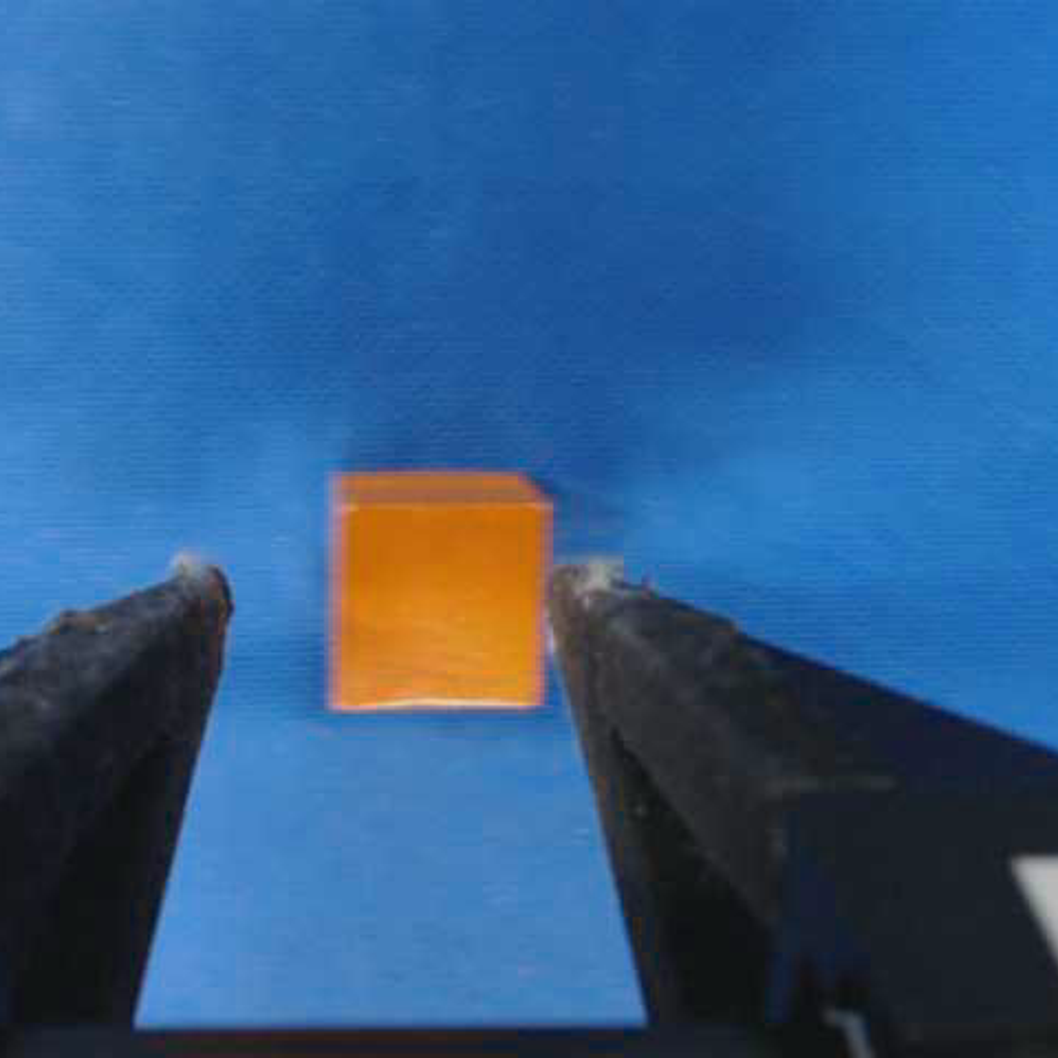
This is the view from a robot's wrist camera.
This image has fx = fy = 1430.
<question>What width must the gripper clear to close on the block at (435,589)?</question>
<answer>26 millimeters</answer>
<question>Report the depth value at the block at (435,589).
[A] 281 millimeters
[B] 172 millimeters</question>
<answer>B</answer>
